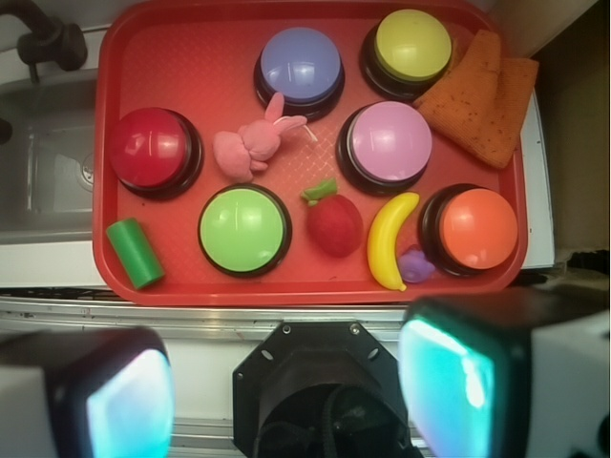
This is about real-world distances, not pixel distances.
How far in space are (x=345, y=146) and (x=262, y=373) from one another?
0.212m

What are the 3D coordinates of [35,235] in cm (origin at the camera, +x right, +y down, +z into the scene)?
(-26.5, 0.2, 31.0)

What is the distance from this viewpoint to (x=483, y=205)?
0.900ft

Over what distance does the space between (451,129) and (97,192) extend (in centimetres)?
33.8

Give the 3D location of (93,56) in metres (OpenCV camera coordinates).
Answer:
(-0.211, -0.190, 0.317)

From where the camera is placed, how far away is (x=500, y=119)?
0.292 metres

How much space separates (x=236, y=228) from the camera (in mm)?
271

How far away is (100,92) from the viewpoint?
11.67 inches

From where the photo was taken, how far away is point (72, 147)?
12.48 inches

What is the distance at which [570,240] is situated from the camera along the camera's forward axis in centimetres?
30.9

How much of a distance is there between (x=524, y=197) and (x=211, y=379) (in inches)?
13.70

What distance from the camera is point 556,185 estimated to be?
320 mm

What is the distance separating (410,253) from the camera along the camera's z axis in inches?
11.24

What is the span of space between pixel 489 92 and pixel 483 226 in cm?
13.0

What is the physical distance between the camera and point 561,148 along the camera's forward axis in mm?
310

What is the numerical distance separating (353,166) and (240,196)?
0.346 ft

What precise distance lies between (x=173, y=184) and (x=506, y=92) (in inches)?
13.03

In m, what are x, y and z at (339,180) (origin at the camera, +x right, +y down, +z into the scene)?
(0.047, -0.050, 0.301)
